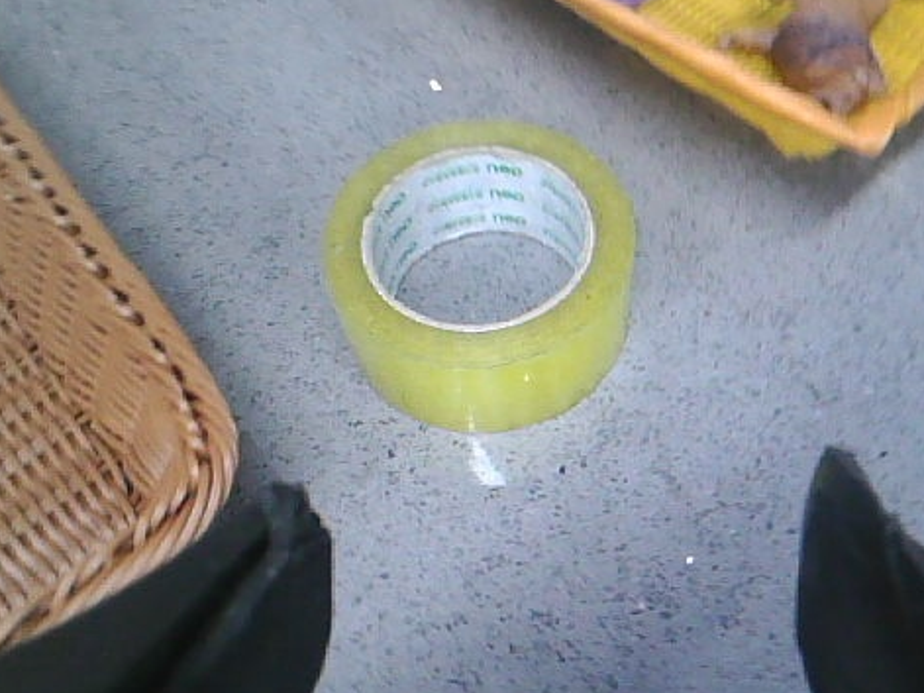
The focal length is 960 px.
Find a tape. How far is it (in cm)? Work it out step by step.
Location: (458, 181)
Edges: (480, 122), (480, 430)
Span in pixels = 430 - 122 = 308 px
Physical span: about 11.7 cm
Depth = focal length * physical span / span in pixels = 960 * 11.7 / 308 = 36.5 cm
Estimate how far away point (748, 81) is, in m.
0.350
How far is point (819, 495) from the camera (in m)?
0.111
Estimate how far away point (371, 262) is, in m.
0.335
